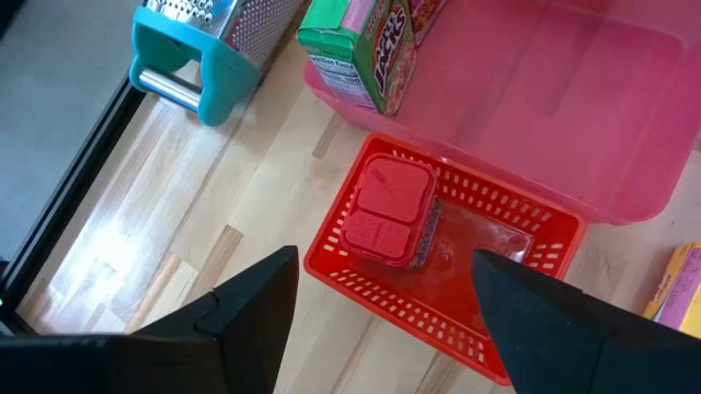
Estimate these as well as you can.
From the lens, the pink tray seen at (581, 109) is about 27.9 centimetres away.
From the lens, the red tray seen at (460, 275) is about 27.4 centimetres away.
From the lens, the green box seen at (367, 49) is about 22.2 centimetres away.
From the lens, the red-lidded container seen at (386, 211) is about 21.5 centimetres away.
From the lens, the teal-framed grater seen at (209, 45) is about 29.4 centimetres away.
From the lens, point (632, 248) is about 24.9 centimetres away.
